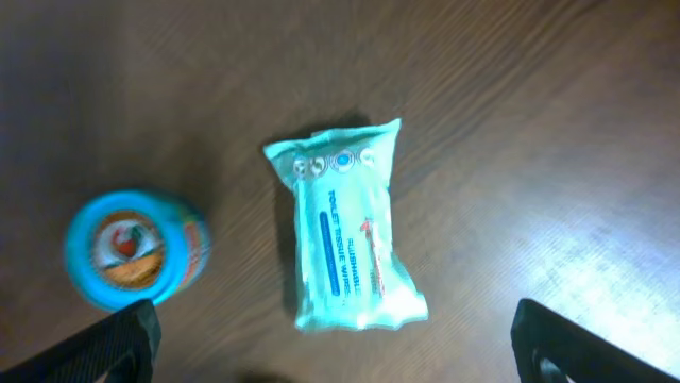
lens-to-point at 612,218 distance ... 22 cm
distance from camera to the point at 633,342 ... 22 cm
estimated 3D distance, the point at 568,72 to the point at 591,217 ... 9 cm
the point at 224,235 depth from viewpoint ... 24 cm
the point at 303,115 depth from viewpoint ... 23 cm
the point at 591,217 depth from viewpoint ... 22 cm
